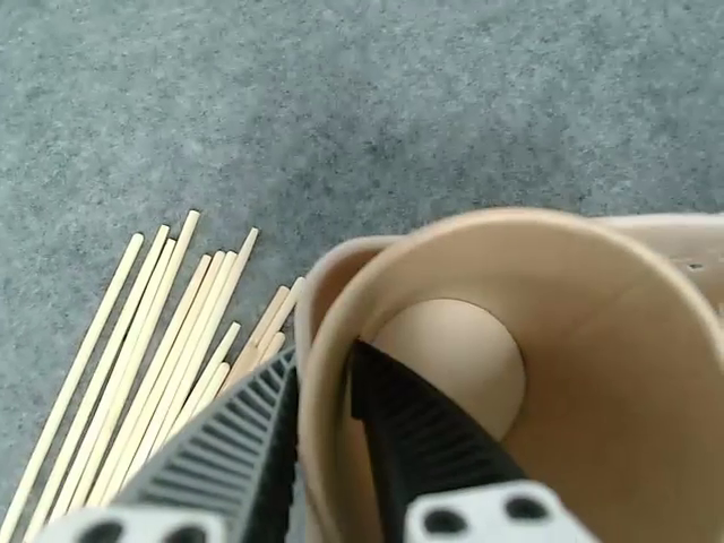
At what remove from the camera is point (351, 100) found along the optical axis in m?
0.220

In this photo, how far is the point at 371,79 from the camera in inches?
8.65

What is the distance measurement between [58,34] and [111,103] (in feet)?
0.115

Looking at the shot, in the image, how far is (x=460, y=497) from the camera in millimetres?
75

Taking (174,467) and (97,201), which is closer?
(174,467)

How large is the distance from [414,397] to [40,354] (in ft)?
0.590

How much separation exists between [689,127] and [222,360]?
230 mm

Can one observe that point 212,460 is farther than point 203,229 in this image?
No

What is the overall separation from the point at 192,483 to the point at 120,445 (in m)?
0.156

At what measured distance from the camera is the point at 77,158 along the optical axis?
214mm

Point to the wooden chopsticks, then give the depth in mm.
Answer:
[160, 341], 215 mm

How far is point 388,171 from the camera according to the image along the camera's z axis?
22.2 centimetres

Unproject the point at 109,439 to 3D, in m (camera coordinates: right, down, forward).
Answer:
(-0.102, 0.072, 0.216)

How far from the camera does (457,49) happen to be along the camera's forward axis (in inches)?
8.72

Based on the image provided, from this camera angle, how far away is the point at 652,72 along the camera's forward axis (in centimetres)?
22.7

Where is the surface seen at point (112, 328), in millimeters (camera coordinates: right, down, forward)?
(-100, 26, 214)

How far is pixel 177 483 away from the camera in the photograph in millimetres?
83

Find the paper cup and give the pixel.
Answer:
(566, 341)

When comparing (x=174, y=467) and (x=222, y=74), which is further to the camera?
(x=222, y=74)
